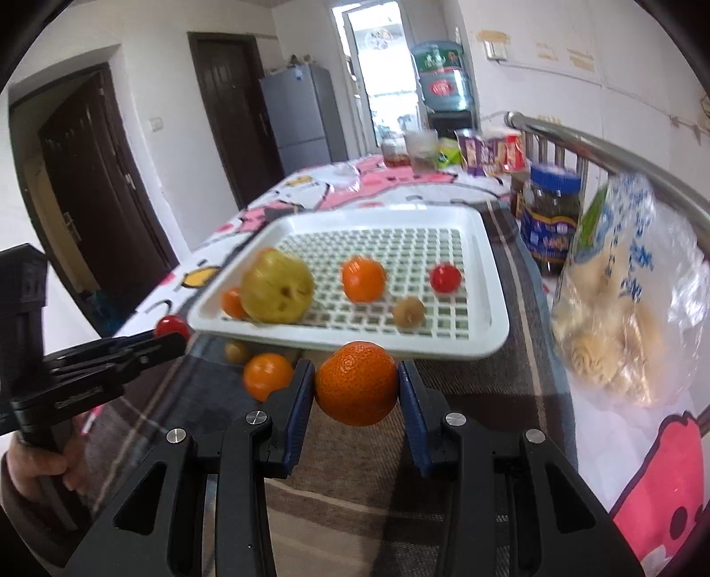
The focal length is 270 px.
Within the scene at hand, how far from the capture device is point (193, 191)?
1518mm

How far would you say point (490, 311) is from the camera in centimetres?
19.5

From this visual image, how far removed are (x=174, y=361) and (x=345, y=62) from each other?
3.108 meters

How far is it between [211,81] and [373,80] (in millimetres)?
1750

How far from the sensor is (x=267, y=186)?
2.277 meters

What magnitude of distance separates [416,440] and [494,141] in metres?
0.642

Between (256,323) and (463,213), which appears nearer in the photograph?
(256,323)

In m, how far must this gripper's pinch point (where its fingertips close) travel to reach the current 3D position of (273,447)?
0.065

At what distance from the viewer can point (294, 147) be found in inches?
87.25

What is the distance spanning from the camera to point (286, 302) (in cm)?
23.0

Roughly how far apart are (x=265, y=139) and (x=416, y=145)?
214.8 cm

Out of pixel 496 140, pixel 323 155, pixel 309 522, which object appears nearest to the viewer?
pixel 309 522

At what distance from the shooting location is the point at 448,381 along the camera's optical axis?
0.633 feet

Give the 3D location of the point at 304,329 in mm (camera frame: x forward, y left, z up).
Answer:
(215, 39, -26)

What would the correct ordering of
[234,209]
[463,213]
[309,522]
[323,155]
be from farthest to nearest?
[323,155], [234,209], [463,213], [309,522]

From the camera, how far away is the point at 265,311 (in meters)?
0.227

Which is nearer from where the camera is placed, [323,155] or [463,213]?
[463,213]

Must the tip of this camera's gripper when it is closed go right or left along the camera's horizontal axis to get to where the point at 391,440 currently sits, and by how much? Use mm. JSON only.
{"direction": "right", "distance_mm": 26}

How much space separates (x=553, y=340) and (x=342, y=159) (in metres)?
2.750

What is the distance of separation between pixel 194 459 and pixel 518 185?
47.3 cm

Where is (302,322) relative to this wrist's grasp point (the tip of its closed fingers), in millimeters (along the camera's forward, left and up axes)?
(132, 49, 12)

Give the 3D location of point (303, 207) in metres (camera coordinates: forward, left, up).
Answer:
(0.571, 0.107, 0.196)

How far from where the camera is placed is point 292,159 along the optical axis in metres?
2.307

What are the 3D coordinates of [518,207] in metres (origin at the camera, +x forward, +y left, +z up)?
(0.363, -0.267, 0.143)

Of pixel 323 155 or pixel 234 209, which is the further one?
pixel 323 155

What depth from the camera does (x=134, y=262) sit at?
146.5cm

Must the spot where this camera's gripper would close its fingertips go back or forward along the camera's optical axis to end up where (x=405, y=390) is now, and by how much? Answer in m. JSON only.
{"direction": "back", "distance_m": 0.029}
